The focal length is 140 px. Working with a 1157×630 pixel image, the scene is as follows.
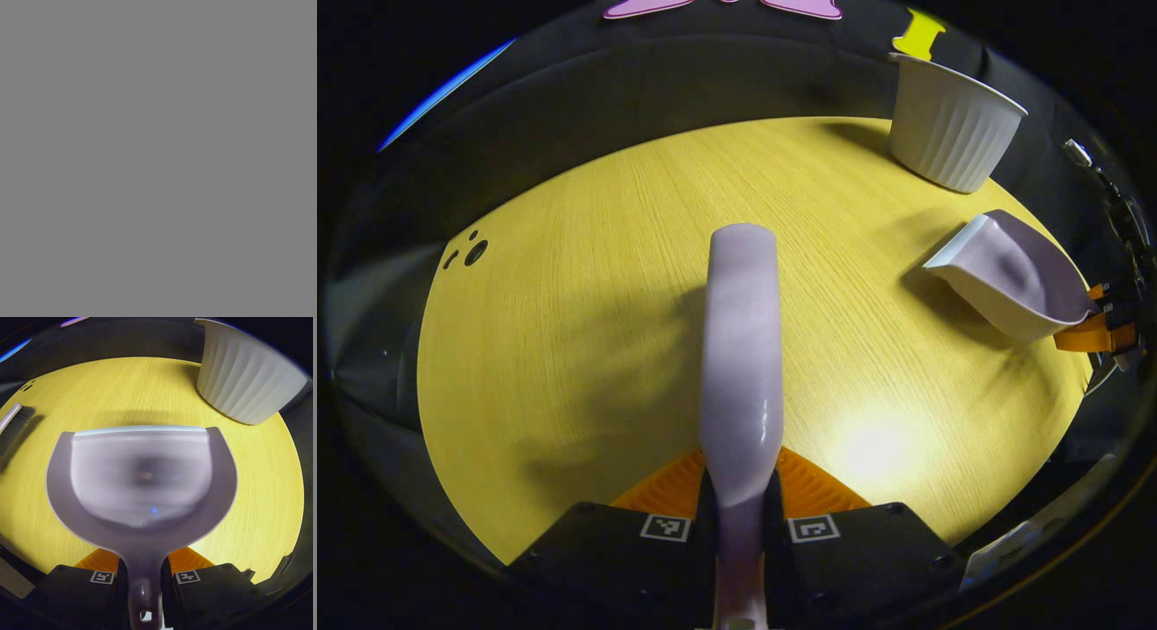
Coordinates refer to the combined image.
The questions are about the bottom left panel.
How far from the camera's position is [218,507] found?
132 mm

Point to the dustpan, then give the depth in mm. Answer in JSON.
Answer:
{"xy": [141, 484], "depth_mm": 161}

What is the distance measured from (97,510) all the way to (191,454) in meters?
0.136

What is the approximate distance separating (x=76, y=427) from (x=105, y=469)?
118 millimetres

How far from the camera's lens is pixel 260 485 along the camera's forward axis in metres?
0.185

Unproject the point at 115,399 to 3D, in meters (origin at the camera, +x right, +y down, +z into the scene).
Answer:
(-0.072, -0.156, 0.216)

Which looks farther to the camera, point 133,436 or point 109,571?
point 133,436

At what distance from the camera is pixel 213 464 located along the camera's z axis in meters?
0.167

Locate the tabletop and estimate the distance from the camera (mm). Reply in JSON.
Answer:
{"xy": [255, 499], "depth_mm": 178}

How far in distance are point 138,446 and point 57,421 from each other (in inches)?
7.36

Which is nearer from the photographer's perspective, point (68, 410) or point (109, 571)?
point (109, 571)

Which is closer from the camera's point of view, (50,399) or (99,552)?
(99,552)

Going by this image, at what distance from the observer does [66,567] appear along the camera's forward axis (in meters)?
0.058

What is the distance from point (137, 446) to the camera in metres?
0.166

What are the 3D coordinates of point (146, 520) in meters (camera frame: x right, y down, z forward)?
(-0.011, 0.060, 0.149)

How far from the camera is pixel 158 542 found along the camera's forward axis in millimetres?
119

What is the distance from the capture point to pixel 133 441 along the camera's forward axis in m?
0.165

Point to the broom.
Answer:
[5, 428]

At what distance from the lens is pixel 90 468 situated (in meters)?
0.159

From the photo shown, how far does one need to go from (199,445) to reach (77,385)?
0.319m
